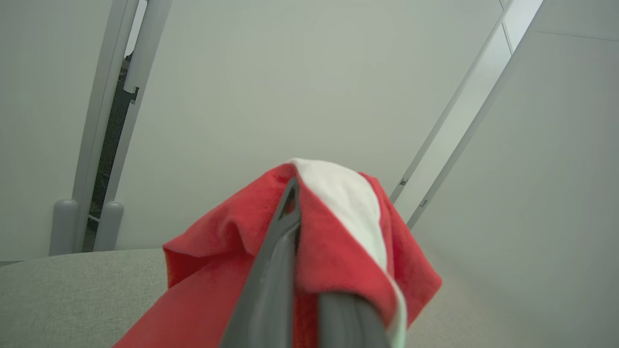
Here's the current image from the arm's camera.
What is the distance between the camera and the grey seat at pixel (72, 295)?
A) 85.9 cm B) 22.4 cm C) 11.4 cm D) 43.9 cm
B
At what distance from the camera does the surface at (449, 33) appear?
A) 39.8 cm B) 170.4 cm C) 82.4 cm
C
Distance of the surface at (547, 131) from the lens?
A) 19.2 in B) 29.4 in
B
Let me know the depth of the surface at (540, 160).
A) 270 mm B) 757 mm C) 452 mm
B
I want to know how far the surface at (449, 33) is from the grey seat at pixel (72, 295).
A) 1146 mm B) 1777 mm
A
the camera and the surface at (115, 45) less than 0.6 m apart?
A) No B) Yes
B
